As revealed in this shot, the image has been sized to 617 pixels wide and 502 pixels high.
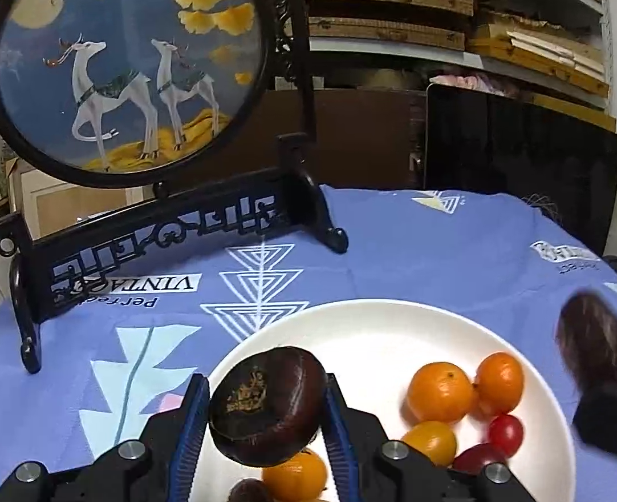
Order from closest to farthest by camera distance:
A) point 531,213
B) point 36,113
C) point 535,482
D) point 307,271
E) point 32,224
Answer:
1. point 535,482
2. point 36,113
3. point 307,271
4. point 531,213
5. point 32,224

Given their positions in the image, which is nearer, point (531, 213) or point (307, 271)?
point (307, 271)

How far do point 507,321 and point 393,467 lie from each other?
310 mm

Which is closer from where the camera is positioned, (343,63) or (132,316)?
(132,316)

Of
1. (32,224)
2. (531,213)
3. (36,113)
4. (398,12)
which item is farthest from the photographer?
(32,224)

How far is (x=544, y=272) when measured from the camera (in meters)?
0.383

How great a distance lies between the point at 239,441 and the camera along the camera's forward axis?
89 mm

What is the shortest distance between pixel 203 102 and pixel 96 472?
13.97 inches

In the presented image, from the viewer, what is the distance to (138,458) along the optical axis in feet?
0.209

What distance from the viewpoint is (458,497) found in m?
0.061

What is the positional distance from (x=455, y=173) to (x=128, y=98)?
102.6cm

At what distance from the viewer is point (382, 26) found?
942 millimetres

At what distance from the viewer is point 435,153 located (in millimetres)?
1052

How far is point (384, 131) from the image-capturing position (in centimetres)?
108.2

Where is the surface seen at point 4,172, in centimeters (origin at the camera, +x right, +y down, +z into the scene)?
(-114.6, -36.0, 95.6)

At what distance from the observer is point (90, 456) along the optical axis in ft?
0.598

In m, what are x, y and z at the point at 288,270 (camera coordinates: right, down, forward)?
(-0.022, 0.023, 0.397)

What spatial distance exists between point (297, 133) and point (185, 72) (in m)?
0.162

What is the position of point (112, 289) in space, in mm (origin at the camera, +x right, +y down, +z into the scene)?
(-226, 40, 358)

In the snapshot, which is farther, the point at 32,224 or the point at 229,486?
the point at 32,224

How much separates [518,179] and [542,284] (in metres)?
0.881

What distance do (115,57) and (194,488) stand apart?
361 mm

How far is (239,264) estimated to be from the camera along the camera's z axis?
0.409 metres
